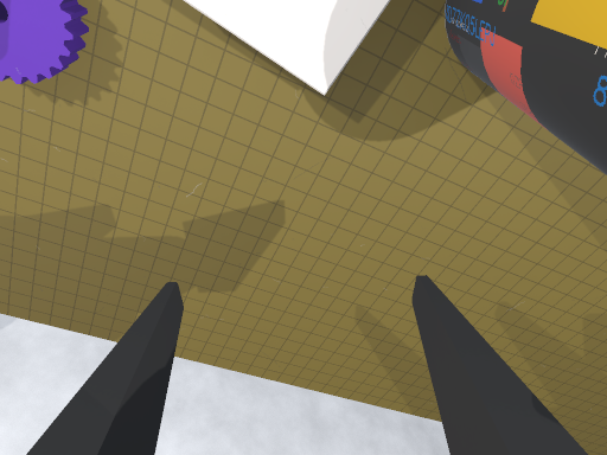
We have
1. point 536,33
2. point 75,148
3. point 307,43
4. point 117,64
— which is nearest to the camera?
point 536,33

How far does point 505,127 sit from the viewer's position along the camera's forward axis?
0.196m

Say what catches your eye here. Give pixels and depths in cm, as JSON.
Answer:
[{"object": "gear", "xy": [39, 38], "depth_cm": 15.4}]

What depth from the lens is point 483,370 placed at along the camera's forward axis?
9.3cm

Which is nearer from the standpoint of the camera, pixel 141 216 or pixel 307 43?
pixel 307 43

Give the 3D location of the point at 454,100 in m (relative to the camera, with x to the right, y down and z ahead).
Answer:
(0.070, -0.059, 0.188)

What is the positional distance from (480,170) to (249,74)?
125 millimetres

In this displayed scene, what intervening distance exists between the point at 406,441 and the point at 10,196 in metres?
0.572

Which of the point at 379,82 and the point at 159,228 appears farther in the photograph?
the point at 159,228

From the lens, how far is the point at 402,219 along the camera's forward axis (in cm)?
22.6

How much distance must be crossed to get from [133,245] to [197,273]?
1.55 inches

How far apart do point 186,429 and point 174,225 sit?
13.20 inches

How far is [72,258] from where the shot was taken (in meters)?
0.236

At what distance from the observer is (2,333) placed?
45.4 cm

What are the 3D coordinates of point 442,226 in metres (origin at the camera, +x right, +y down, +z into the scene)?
(0.079, 0.000, 0.230)

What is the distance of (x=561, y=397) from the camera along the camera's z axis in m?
0.336

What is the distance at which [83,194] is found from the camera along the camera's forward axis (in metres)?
0.212

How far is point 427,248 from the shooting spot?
0.784 ft
